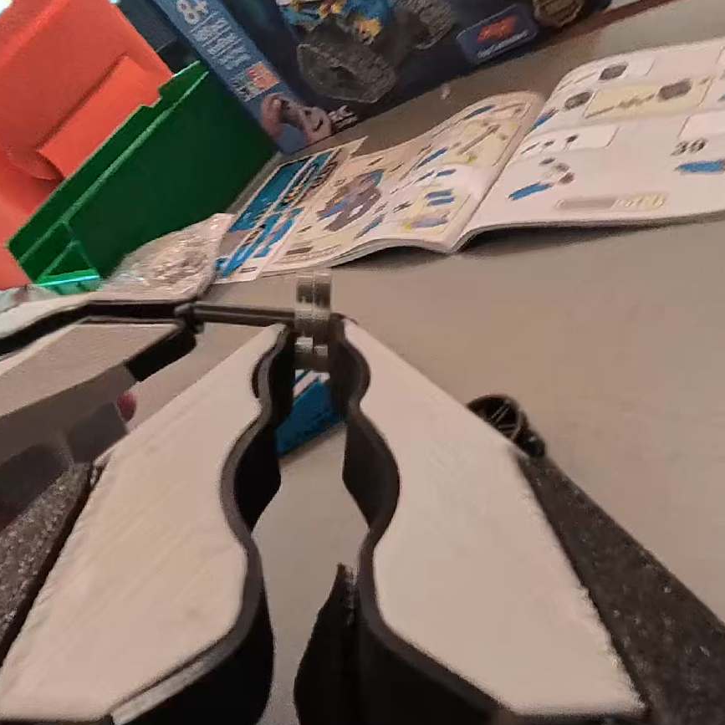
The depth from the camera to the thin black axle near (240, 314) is 15 cm.
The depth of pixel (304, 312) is 14 cm.
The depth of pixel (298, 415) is 32 cm.
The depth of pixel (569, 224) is 31 cm.
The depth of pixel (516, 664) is 7 cm.
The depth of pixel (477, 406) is 25 cm.
